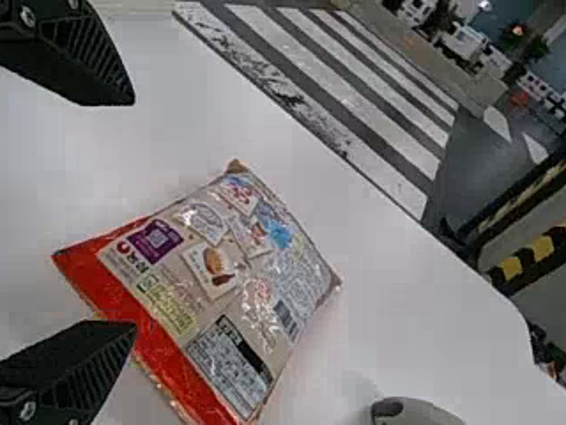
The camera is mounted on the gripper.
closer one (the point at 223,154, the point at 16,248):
The point at 16,248
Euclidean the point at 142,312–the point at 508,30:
14736 millimetres
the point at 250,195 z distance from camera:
369 millimetres
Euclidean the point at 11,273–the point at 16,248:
20 millimetres
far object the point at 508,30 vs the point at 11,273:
The point at 508,30
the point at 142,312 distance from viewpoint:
248 millimetres
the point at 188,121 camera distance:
479 millimetres
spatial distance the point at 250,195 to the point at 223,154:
123 millimetres
